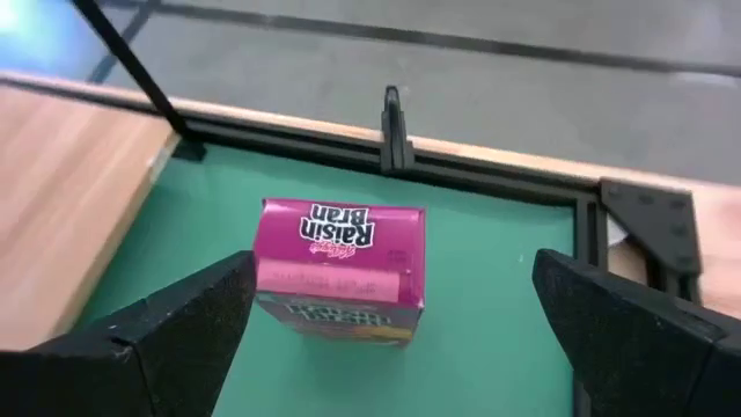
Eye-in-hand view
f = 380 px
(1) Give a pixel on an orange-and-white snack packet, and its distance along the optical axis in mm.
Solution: I don't see any orange-and-white snack packet in this image.
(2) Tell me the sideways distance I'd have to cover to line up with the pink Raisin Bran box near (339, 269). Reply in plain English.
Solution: Relative to the jaws, the side-to-side position of the pink Raisin Bran box near (339, 269) is 22 mm left.
